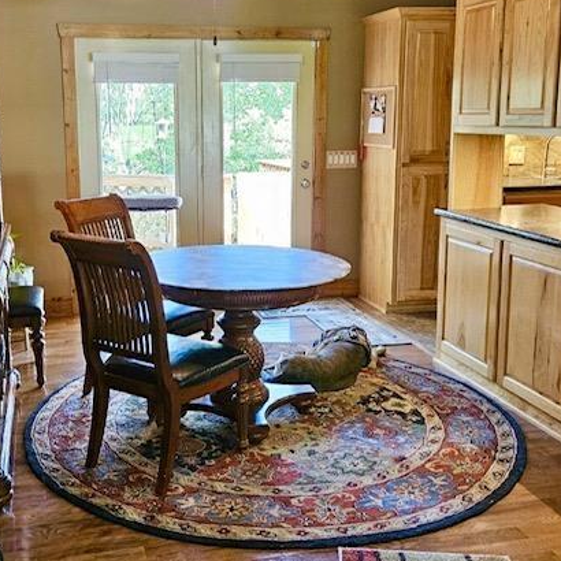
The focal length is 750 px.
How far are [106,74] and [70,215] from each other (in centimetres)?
216

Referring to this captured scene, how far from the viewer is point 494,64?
13.0ft

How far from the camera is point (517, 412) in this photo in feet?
12.5

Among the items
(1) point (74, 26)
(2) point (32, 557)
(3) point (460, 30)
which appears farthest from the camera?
(1) point (74, 26)

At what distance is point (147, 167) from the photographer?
5609mm

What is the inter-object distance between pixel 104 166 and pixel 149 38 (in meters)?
0.99

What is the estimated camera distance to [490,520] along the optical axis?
2.86 m

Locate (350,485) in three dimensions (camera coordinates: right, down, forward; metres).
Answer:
(0.28, 0.81, 3.07)

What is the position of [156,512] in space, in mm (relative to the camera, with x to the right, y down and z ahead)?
(-462, 860, 2812)

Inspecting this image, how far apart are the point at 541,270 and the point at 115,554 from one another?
2236mm

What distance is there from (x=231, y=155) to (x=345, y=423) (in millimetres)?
2773

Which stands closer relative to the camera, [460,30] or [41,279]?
[460,30]

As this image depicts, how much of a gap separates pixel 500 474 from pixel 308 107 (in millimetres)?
3475

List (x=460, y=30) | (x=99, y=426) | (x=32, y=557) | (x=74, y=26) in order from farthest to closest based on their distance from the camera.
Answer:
(x=74, y=26)
(x=460, y=30)
(x=99, y=426)
(x=32, y=557)

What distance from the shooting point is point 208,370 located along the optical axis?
2.99 m

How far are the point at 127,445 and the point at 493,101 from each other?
2.53 metres

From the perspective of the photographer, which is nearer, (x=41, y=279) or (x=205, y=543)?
(x=205, y=543)

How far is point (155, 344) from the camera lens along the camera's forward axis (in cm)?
280

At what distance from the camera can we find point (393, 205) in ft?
18.2

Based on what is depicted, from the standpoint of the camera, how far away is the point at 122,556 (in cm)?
256

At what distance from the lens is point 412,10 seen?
5.22 meters

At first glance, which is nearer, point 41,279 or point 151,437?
point 151,437

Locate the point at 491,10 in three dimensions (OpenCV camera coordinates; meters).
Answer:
(1.10, -1.41, 3.95)
